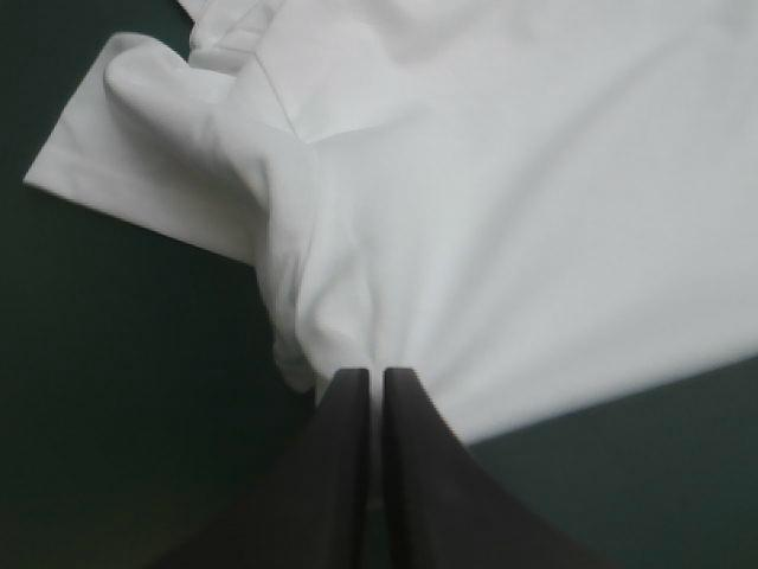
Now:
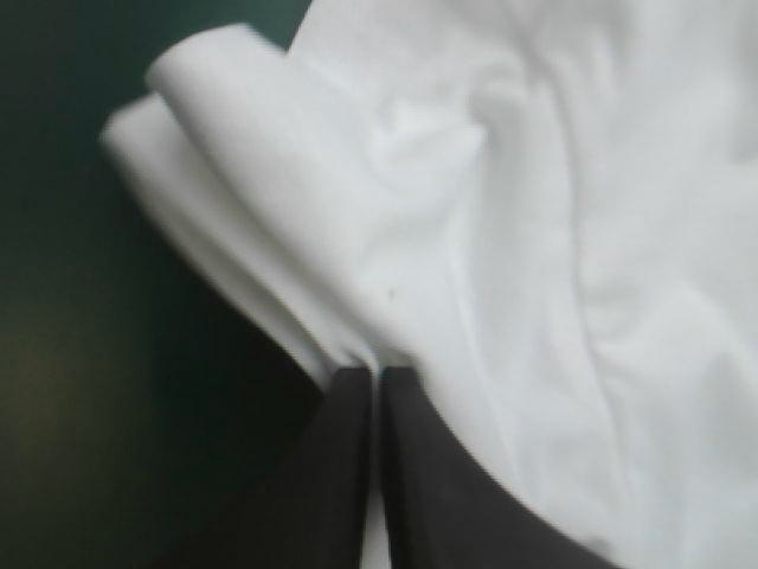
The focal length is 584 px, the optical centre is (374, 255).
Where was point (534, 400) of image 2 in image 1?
out of view
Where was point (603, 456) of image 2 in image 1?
out of view
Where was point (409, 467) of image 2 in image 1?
on the gripper
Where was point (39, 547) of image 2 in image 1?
out of view
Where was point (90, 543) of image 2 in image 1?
out of view
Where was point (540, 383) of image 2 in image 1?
out of view
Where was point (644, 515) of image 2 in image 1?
out of view
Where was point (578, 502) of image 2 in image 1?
out of view
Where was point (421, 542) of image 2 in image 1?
on the gripper
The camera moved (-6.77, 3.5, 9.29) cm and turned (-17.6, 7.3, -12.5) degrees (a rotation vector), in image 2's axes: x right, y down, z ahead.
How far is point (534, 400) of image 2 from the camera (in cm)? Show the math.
Same point in image 1: out of view, so can't triangulate
Depth by eye: about 15.2 cm
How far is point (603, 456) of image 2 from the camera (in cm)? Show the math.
Same point in image 1: out of view, so can't triangulate
Depth by eye: about 15.7 cm
